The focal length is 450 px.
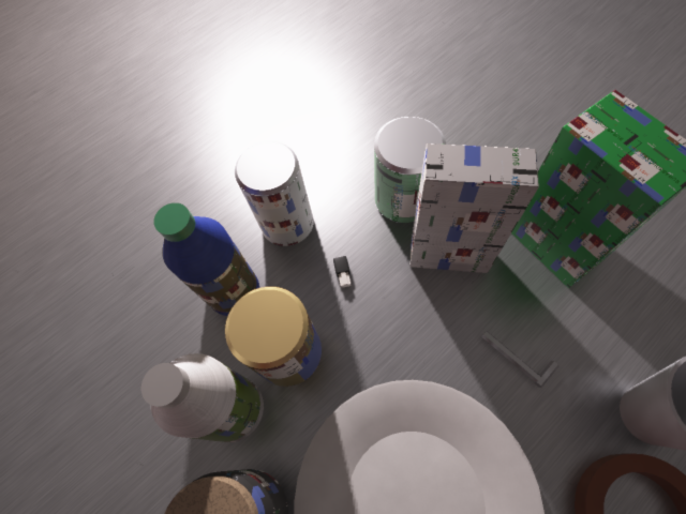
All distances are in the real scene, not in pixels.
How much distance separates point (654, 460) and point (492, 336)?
17.2 cm

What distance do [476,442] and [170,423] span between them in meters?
0.280

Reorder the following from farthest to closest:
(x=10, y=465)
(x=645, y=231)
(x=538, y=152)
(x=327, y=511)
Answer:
(x=538, y=152)
(x=645, y=231)
(x=10, y=465)
(x=327, y=511)

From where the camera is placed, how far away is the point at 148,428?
0.466 metres

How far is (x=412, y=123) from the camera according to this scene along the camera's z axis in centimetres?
46.9

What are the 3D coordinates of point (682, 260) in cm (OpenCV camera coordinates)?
(38.0, 0.4, 50.1)

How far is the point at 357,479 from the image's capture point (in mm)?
430

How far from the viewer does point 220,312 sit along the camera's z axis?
50.1cm

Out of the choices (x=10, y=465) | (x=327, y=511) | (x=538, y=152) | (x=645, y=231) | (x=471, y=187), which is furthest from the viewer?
(x=538, y=152)

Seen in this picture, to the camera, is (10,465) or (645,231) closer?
(10,465)

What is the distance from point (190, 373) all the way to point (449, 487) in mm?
266

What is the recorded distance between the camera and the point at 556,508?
412 millimetres

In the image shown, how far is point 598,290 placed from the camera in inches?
19.42

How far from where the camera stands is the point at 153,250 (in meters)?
0.554

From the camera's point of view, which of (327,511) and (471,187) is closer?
(471,187)

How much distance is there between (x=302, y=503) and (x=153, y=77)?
61.9cm

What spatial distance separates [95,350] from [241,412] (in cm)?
22.1

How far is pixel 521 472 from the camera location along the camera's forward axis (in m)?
0.411

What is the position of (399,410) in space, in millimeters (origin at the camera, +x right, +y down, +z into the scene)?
(56, 154, 446)

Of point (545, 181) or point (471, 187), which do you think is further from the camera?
point (545, 181)

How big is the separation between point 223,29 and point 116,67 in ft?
0.578

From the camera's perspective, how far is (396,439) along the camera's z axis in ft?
1.449

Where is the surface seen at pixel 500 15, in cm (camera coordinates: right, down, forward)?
(23.9, -36.8, 68.0)
